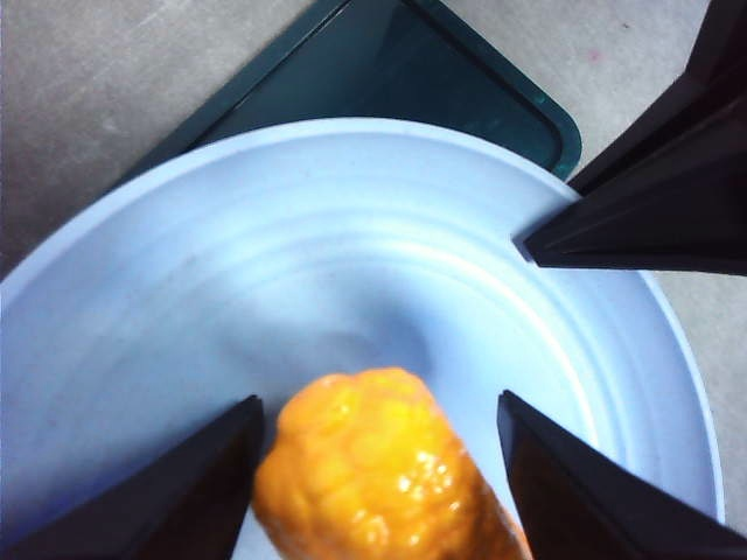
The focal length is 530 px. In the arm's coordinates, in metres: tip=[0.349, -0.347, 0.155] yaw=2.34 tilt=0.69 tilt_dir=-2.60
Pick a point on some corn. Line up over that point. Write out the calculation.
Corn: pixel (374, 468)
Spot straight below the gripper: (386, 407)
Offset right in the image ~ -0.007 m
Offset up in the image ~ -0.013 m
Image right, in the arm's axes = (cos(yaw), sin(yaw)) = (cos(2.34), sin(2.34)) = (-0.696, 0.718)
Image up, in the arm's axes = (-sin(yaw), cos(yaw)) = (-0.718, -0.696)
Move = offset right * image right + offset up * image up = -0.007 * (-0.696, 0.718) + (-0.013) * (-0.718, -0.696) = (0.014, 0.004) m
New position = tip + move = (0.349, -0.347) + (0.014, 0.004) = (0.363, -0.343) m
Distance to move = sqrt(0.014**2 + 0.004**2) = 0.015 m
Lined up to begin with (within 0.02 m)? 0.015 < 0.02, so yes
